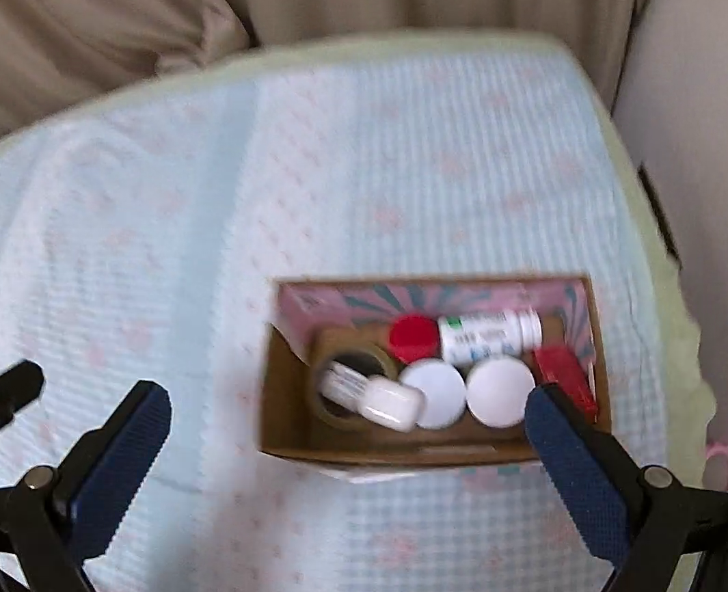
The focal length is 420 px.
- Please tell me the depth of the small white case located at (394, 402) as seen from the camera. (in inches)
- 14.9 in
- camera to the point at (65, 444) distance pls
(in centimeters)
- 45.6 cm
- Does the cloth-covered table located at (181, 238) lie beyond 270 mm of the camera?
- yes
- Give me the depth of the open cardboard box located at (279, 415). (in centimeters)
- 38.1 cm
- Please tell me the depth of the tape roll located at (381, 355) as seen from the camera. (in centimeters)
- 41.4 cm
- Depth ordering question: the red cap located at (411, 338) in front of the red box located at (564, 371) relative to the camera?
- no
